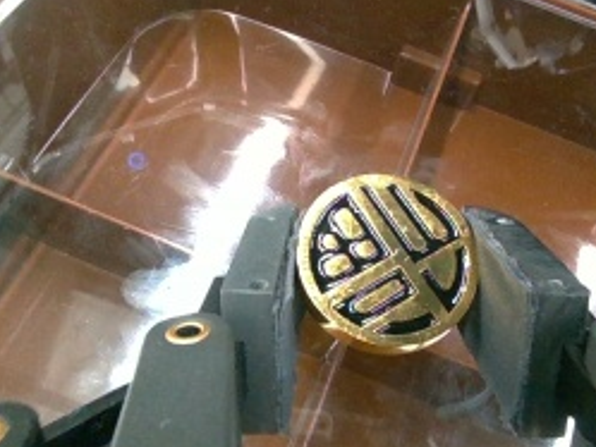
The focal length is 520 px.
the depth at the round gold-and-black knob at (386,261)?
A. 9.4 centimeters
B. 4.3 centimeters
A.
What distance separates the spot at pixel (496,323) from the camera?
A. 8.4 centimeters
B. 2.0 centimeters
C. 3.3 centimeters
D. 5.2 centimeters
A.
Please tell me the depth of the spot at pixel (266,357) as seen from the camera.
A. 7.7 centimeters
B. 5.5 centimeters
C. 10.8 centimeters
A.
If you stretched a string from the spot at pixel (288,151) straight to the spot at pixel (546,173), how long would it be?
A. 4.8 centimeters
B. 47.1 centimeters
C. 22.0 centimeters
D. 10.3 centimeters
D.
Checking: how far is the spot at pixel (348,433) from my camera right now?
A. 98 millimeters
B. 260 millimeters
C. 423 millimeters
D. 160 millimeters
D.
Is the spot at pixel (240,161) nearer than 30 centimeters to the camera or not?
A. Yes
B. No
A.
